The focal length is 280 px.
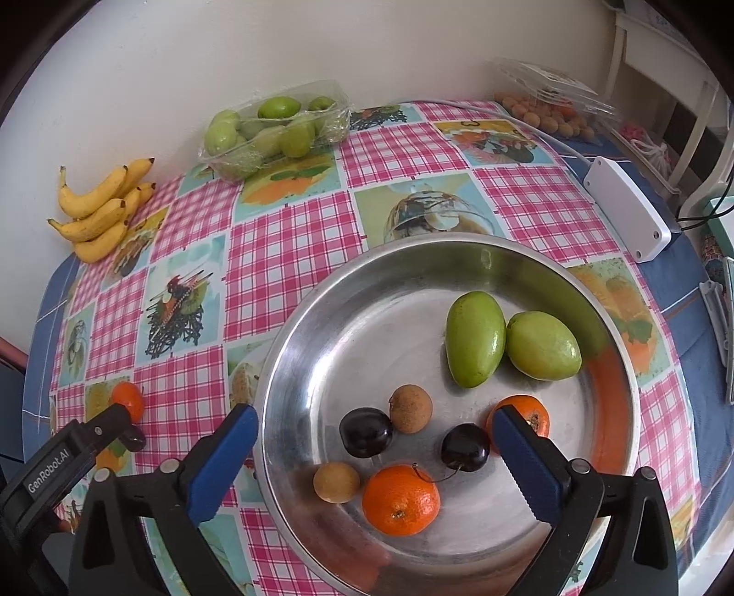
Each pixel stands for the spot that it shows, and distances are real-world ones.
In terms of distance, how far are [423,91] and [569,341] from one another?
0.398 meters

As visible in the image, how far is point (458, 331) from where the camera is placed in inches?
5.92

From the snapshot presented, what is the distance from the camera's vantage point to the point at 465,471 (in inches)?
5.28

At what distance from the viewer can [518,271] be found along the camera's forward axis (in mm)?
171

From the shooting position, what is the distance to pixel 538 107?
276mm

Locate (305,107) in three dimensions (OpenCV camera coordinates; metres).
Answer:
(-0.090, -0.290, 0.289)

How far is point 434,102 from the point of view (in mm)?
313

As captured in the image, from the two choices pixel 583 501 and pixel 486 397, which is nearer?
pixel 583 501

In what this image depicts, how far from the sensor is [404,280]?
0.609ft

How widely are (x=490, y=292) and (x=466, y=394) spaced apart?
7.3 cm

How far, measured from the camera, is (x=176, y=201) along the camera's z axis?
11.95 inches

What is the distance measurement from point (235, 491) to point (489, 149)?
399 millimetres

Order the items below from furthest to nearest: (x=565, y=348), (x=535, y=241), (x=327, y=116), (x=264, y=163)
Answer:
(x=264, y=163)
(x=327, y=116)
(x=535, y=241)
(x=565, y=348)

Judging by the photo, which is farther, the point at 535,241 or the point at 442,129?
the point at 442,129

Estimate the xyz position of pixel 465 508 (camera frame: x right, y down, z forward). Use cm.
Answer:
(5.6, 11.1, 13.6)

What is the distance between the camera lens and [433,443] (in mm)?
156

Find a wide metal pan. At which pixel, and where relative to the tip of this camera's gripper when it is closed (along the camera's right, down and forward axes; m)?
[293, 348], offset (-0.048, -0.021, 0.032)

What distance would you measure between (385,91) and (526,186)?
0.833ft
